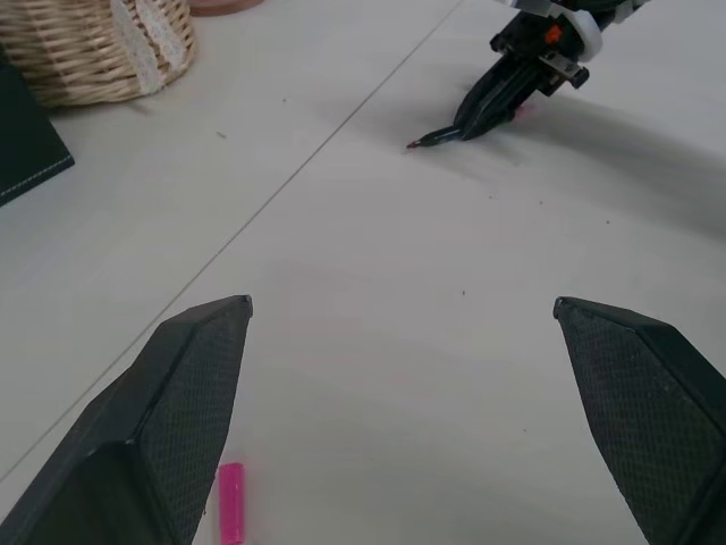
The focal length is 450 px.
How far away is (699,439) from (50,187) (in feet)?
1.52

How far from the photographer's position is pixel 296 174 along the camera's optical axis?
37.4 centimetres

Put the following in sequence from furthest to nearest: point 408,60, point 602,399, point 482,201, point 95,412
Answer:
point 408,60 → point 482,201 → point 602,399 → point 95,412

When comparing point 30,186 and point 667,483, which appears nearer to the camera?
point 667,483

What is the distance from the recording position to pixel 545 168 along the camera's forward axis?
1.181ft

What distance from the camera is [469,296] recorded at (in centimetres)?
28.7

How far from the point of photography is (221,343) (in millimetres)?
85

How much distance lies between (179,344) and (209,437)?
0.059ft

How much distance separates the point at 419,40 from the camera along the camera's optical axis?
1.699 ft

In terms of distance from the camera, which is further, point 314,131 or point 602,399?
point 314,131

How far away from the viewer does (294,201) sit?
35.4 centimetres

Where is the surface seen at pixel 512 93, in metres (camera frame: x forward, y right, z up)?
(0.355, 0.118, 0.144)

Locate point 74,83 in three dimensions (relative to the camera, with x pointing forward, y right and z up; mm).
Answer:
(431, -282, 186)

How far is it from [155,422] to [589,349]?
7.9 centimetres

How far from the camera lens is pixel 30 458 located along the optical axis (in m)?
0.24

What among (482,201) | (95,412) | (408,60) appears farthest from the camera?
(408,60)

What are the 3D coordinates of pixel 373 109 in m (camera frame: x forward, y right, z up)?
(0.428, 0.010, 0.157)

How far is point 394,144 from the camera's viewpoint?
39.0 centimetres

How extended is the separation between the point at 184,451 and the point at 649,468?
73mm

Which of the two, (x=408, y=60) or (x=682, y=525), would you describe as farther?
(x=408, y=60)

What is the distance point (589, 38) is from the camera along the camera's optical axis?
0.31m

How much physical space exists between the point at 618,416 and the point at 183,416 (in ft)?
0.24

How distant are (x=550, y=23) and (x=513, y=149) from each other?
95mm
